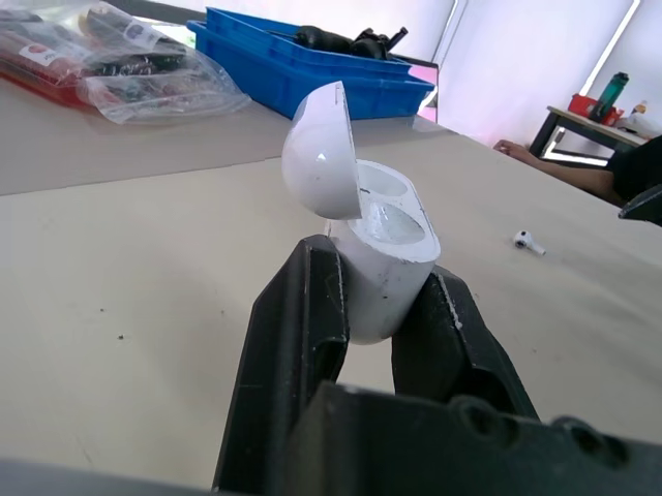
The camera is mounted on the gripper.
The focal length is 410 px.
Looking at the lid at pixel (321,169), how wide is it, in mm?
13 millimeters.
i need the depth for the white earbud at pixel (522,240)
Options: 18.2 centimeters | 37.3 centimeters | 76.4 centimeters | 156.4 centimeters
37.3 centimeters
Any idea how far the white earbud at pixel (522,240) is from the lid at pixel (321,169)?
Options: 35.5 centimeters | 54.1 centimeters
35.5 centimeters
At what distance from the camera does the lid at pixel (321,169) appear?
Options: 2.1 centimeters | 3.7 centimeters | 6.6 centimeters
6.6 centimeters
